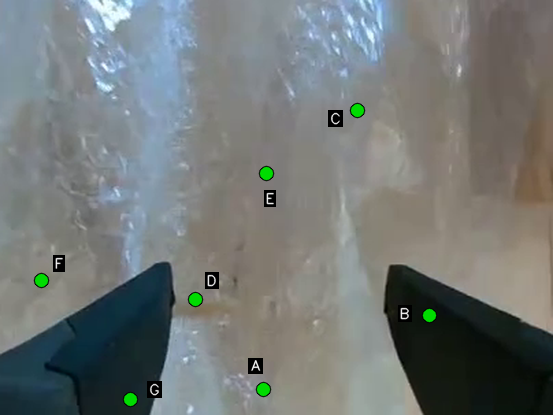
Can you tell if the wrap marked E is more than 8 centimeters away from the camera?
yes
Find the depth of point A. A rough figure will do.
18 centimeters
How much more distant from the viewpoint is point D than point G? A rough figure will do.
10 centimeters
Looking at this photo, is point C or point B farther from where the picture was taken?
point C
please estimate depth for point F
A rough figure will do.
16 centimeters
